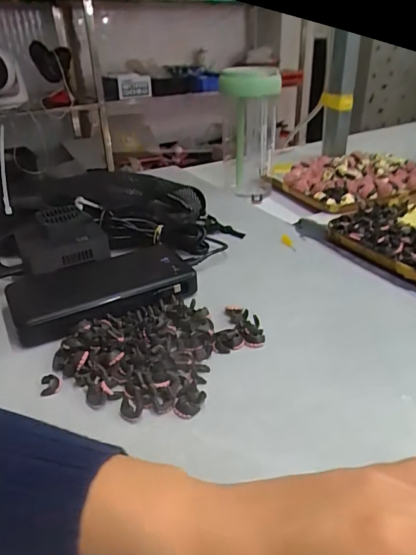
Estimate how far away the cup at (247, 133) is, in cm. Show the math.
Opposite edges: (253, 66), (253, 202)
Real size: about 19.3 cm
Size in pixels = 202 - 66 = 136 px
Focal length: about 430 px
Distance from the camera = focal length * real size / size in pixels = 430 * 19.3 / 136 = 61.0 cm
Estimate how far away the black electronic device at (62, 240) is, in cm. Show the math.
Opposite edges: (19, 252), (104, 231)
Real size: about 8.6 cm
Size in pixels = sqrt((104 - 19)^2 + (252 - 231)^2) = 88 px
Distance from the camera = focal length * real size / size in pixels = 430 * 8.6 / 88 = 42.0 cm
